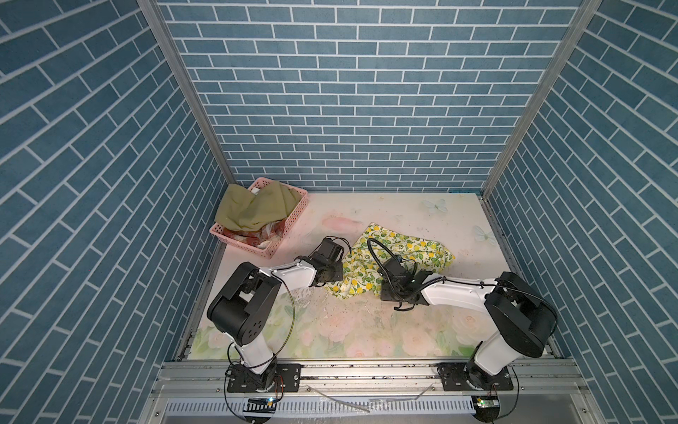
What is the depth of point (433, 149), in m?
1.101
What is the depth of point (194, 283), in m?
0.936
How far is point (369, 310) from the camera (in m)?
0.882
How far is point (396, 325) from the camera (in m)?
0.851
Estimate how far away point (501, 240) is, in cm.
113.9
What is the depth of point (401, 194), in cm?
125.9
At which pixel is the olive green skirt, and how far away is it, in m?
(238, 208), 1.082 m
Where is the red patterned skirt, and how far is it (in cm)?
(271, 231), 93.0 cm
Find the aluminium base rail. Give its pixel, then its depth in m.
(329, 394), 0.729 m
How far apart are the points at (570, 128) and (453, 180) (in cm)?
48.5
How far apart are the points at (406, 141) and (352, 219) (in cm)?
39.8
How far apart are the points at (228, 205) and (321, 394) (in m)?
0.756
